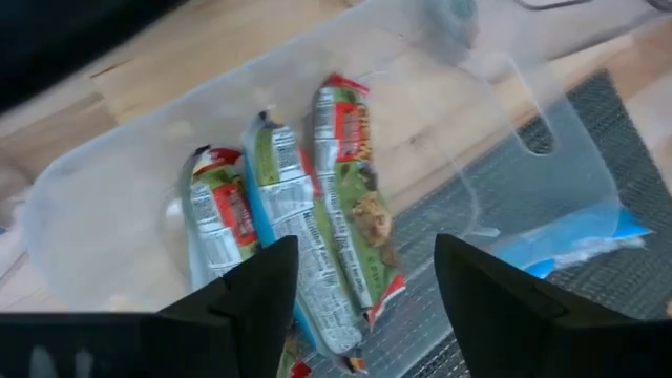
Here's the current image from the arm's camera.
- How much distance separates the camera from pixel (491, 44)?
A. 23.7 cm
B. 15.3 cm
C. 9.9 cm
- A
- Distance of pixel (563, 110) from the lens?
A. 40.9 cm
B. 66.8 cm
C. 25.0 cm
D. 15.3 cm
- C
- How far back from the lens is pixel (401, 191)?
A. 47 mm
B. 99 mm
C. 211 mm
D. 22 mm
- C
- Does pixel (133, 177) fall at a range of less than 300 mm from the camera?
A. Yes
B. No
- A
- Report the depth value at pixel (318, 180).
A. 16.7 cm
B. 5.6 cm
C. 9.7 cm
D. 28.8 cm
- A
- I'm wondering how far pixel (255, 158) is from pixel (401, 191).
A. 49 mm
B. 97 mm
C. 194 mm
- B
